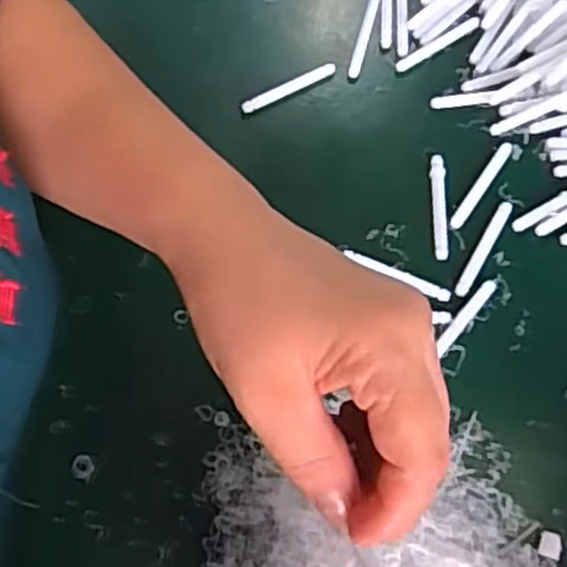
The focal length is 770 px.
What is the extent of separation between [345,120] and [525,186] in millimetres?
106

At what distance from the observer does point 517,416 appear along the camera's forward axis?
1.290 feet

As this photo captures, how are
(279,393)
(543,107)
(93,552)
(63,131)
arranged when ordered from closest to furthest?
(279,393)
(63,131)
(93,552)
(543,107)

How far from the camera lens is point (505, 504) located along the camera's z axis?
37.9 cm

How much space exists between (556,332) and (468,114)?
131mm

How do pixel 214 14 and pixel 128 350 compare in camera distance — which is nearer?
pixel 128 350

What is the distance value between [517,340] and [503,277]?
1.32 inches

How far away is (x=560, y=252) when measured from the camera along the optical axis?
16.46 inches

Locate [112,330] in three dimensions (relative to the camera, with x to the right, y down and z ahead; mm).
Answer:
(-90, 25, 400)

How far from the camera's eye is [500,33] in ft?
1.47

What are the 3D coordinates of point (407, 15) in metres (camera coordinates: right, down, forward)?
(0.073, -0.159, 0.450)

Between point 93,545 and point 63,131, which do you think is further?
point 93,545

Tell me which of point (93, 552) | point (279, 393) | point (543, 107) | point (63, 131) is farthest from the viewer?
point (543, 107)

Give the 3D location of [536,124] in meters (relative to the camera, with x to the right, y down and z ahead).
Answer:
(0.142, -0.090, 0.435)

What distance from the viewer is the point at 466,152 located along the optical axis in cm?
43.2

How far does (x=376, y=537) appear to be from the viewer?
0.853 feet

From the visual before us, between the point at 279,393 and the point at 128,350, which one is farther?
the point at 128,350

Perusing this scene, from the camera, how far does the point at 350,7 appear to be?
456mm

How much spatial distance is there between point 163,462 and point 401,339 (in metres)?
0.18

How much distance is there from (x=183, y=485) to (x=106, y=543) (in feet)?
0.15

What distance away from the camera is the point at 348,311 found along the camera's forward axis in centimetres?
25.3

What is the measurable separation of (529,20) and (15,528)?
39.2 centimetres

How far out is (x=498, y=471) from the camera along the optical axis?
0.38m
